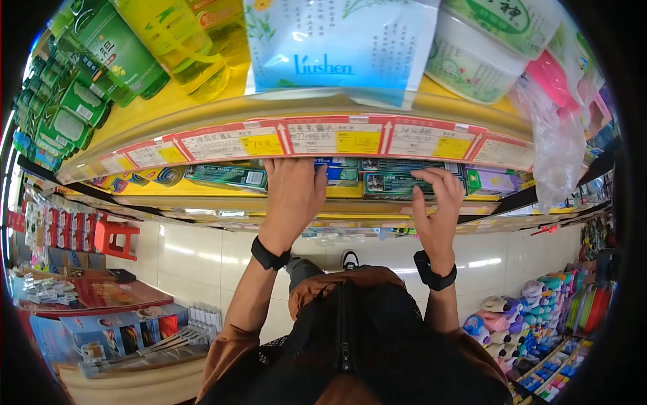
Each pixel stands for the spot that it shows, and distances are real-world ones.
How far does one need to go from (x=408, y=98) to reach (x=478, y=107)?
5.4 cm

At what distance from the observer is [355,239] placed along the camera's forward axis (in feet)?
3.652

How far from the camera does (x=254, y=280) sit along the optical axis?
286mm

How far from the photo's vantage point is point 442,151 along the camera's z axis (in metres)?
0.129

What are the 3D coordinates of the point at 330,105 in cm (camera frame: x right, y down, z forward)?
(1.2, -5.6, 11.6)

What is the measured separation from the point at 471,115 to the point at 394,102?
56mm

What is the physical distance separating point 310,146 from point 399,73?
7.9 centimetres

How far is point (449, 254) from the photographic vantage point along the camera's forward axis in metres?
0.278

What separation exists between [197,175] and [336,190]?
11.12 inches

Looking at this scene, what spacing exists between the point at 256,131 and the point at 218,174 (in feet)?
0.892

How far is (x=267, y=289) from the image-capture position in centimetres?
29.9

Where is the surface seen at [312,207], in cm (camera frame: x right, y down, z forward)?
(0.1, 1.1, 28.7)

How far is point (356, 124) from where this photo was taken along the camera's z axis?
12.2 cm

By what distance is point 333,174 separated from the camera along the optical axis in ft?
1.183

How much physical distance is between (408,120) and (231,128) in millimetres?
118

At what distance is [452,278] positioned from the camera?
0.281m

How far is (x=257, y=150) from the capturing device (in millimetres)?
150

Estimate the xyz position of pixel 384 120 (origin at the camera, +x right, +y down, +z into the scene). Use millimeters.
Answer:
(45, -48, 116)
